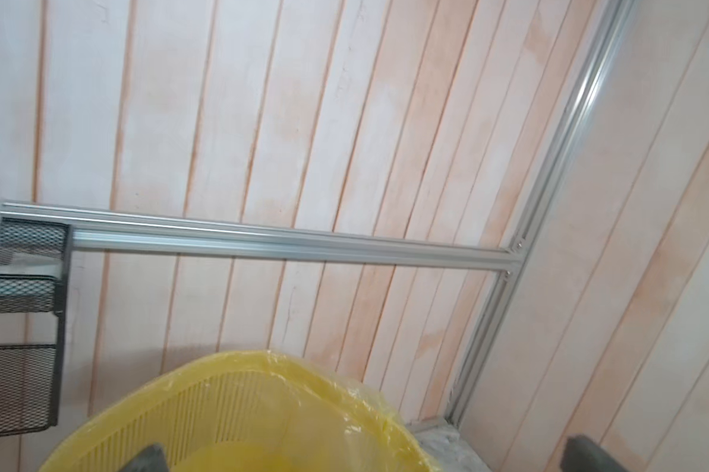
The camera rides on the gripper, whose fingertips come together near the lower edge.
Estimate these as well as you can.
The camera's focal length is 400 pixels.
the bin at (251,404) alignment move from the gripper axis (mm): 115 to the left, 246 down
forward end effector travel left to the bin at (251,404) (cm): 23.9
